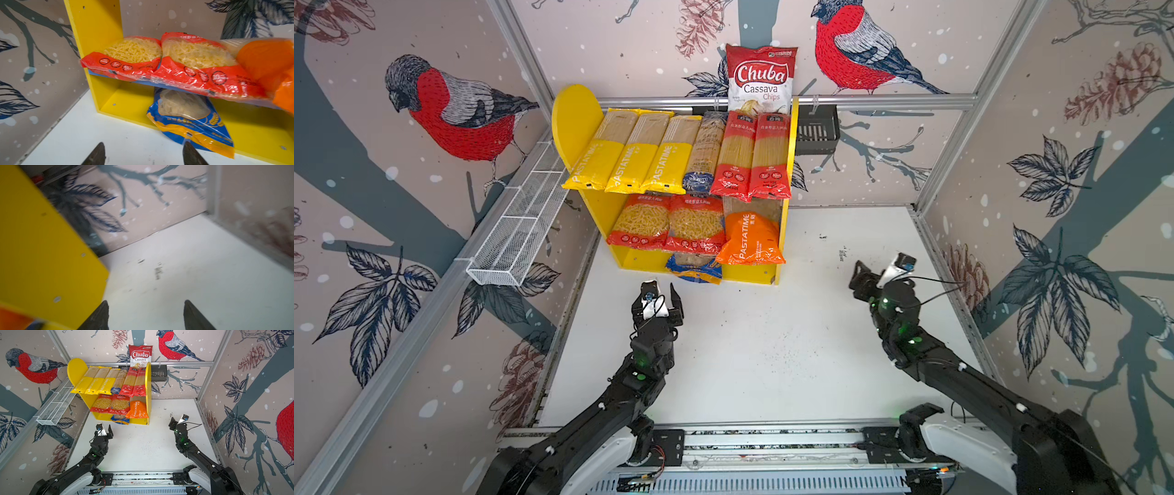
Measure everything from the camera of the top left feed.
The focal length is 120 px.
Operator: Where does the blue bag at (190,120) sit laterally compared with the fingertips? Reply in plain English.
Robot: Probably 0.105 m to the right.
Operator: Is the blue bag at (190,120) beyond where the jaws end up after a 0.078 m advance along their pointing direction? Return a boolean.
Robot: true
